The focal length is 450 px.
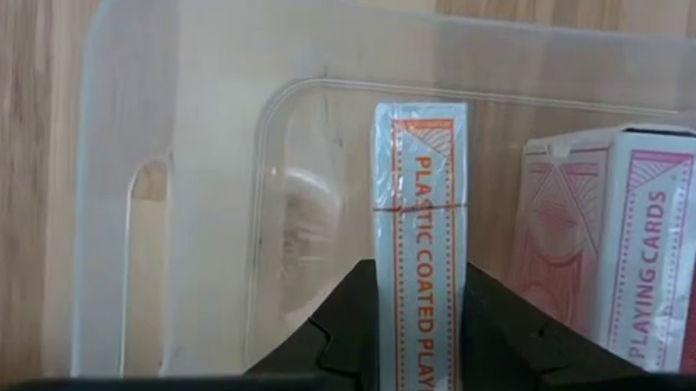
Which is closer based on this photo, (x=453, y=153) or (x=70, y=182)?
(x=453, y=153)

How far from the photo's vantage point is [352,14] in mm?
160

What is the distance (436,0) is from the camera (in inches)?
6.19

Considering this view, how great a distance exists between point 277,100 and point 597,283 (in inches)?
4.67

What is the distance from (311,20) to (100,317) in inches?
5.37

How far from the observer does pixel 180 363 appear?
17.6 centimetres

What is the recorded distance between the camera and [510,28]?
0.513 ft

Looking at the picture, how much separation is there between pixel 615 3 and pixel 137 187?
0.185m

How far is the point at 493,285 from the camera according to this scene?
0.084 metres

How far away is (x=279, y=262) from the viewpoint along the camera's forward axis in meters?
0.169

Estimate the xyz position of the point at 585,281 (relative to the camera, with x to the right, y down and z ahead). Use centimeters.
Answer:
(5.3, 1.9, 9.6)

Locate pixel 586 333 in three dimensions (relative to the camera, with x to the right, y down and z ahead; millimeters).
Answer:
(52, 30, 94)

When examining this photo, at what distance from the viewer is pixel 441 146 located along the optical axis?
0.304 ft

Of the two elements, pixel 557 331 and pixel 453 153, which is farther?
pixel 453 153

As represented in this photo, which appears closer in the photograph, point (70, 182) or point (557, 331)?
point (557, 331)

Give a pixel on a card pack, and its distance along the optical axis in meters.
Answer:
(418,223), 0.092 meters

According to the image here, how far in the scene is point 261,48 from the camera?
6.42 inches

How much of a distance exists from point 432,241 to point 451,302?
1.3cm
